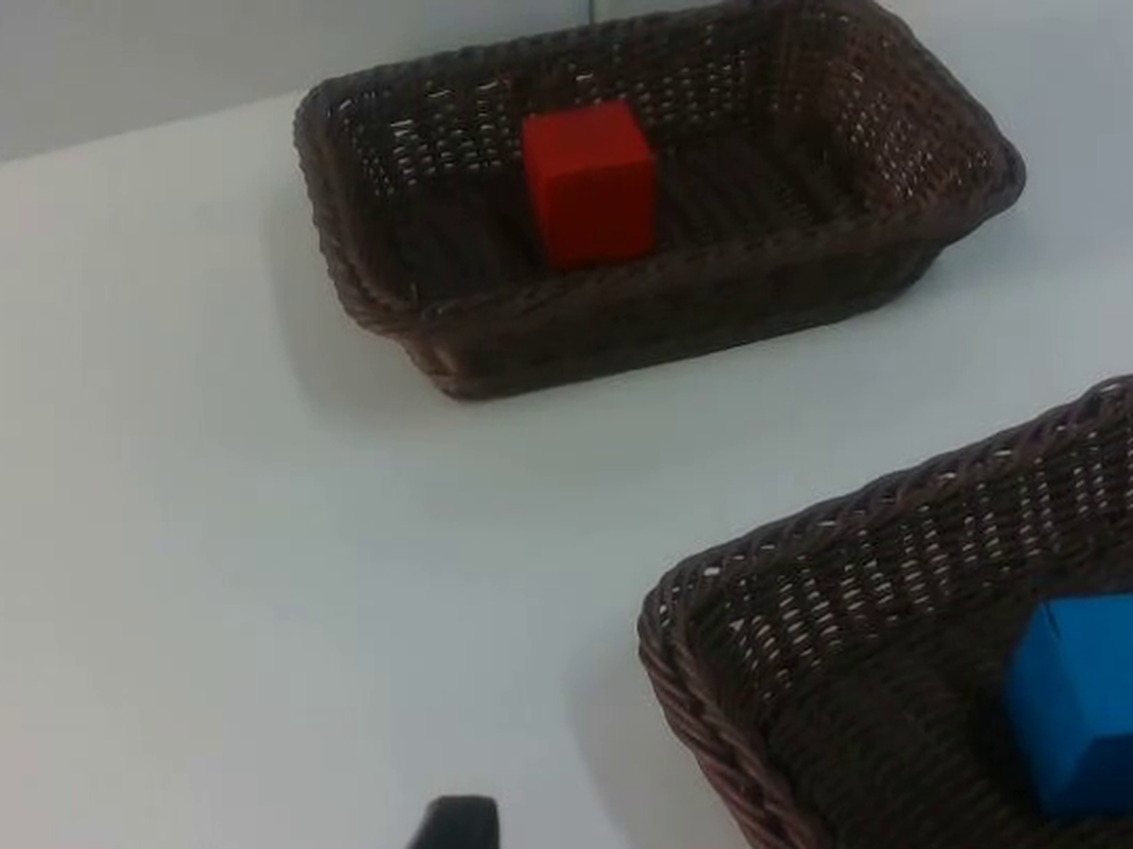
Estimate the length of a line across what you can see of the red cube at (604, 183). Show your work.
Physical span ≈ 5.5 cm
Endpoints: (531, 198), (655, 174)
Apparent span = √((655 − 531)² + (198 − 174)²) = 126 px
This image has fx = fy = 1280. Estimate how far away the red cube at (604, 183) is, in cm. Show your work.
Depth = focal length × physical span ÷ apparent span = 1280 × 5.5 ÷ 126 = 55.9 cm
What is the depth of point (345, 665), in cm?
47.9
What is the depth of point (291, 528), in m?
0.524
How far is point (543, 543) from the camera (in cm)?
51.2
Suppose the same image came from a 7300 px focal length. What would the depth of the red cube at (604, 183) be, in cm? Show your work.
Depth = focal length × physical span ÷ apparent span = 7300 × 5.5 ÷ 126 = 318.7 cm
